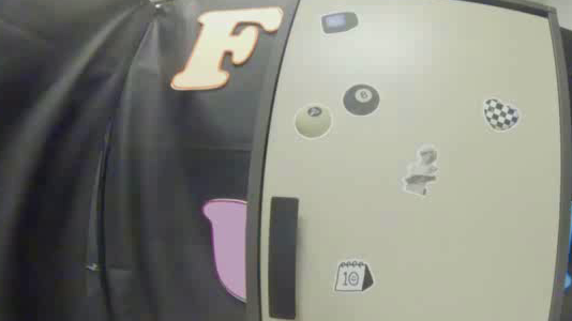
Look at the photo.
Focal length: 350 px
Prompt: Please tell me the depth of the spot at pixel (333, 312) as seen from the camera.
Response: 35.4cm

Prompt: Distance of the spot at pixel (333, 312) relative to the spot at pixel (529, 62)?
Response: 43.1cm

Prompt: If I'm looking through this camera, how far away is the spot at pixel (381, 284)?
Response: 34.8cm

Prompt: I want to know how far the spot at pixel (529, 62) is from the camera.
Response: 35.8cm

